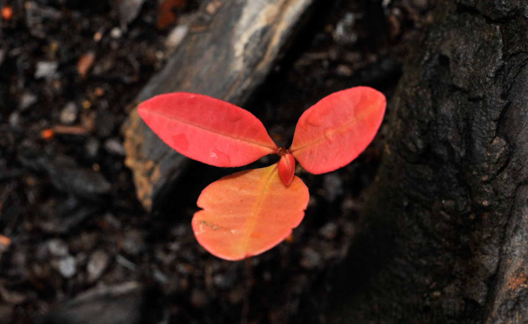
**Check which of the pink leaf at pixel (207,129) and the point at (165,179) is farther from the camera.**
the point at (165,179)

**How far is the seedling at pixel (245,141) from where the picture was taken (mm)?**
110mm

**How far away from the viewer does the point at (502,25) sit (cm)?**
10.9cm

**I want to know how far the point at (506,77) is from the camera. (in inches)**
4.2in

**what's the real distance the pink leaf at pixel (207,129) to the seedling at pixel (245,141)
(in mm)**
11mm

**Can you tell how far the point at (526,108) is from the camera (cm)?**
10.5cm

